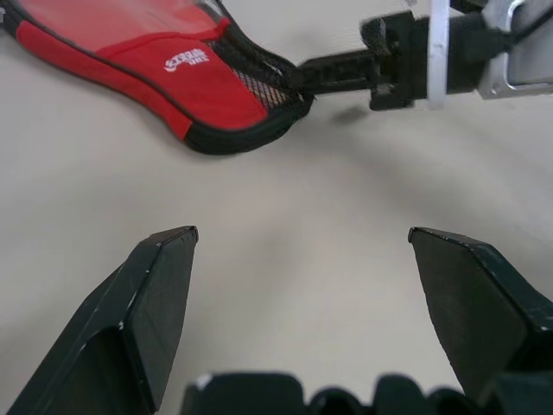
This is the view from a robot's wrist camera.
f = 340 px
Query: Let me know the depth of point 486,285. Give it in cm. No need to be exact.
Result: 7
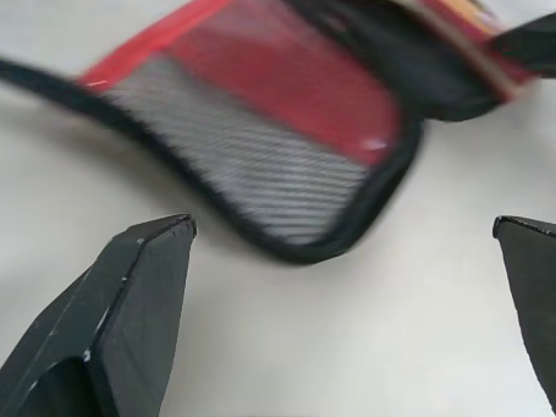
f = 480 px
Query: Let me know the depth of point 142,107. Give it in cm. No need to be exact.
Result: 18
